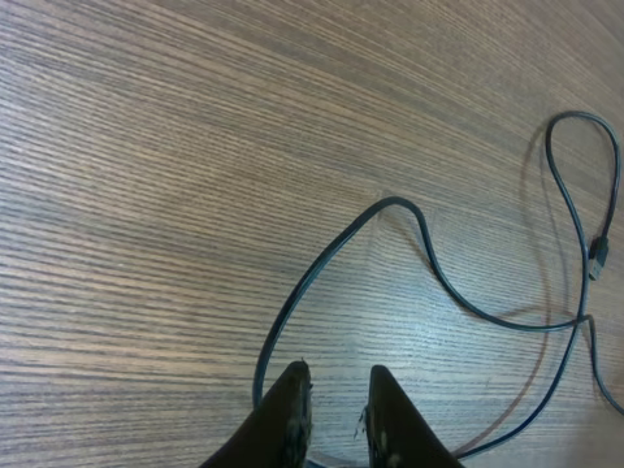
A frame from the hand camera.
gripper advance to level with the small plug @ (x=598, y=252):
21 cm.
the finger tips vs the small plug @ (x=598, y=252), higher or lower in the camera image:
Lower.
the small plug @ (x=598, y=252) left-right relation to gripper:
Right.
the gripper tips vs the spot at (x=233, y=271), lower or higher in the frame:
Lower.
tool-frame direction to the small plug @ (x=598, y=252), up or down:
Down.
